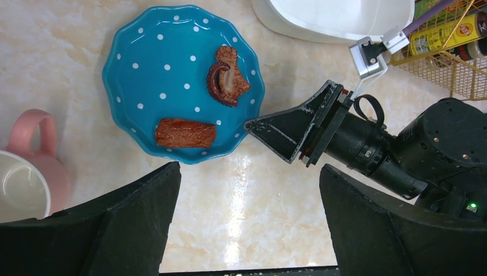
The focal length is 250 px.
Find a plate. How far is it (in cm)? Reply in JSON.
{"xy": [166, 44], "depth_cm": 31.2}
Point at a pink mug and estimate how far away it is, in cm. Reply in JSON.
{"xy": [36, 189], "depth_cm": 26.7}
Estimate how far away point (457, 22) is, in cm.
34.1
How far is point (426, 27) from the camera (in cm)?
39.8
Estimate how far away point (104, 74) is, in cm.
27.2
